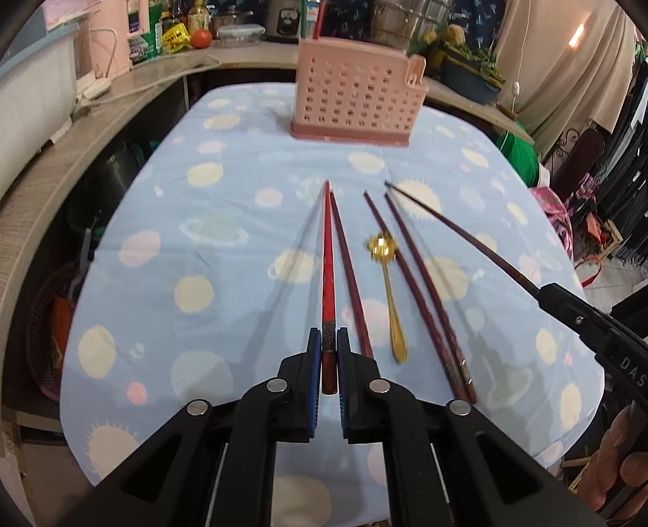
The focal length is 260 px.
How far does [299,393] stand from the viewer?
74mm

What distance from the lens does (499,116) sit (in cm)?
63.6

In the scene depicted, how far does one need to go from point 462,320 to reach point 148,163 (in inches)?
16.33

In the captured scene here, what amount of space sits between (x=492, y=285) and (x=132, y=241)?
378 mm

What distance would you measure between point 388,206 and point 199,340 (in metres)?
0.230

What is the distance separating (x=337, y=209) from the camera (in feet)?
0.864

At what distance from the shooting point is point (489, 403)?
0.169 metres

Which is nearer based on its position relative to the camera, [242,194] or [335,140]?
[242,194]

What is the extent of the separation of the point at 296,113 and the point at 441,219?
9.19 inches

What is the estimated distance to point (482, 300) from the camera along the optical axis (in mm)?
228

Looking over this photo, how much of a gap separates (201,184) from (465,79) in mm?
820

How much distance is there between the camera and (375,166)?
31.6 cm

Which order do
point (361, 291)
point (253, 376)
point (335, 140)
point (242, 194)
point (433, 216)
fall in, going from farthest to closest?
point (335, 140) > point (433, 216) > point (242, 194) > point (361, 291) > point (253, 376)

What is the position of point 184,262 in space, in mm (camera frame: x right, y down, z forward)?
(-122, -1, 205)

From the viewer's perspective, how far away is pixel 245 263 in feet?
0.702

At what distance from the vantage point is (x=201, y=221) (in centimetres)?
23.1

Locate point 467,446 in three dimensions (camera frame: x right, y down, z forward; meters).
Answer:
(0.034, 0.044, 0.044)

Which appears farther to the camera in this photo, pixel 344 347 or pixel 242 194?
pixel 242 194

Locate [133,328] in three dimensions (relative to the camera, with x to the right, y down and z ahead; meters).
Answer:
(-0.156, 0.052, 0.165)

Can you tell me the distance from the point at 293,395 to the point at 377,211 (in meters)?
0.228

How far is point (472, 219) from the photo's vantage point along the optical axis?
0.292 metres

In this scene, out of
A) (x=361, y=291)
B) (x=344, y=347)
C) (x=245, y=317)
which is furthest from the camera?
(x=361, y=291)

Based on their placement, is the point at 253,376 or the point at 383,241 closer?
the point at 253,376
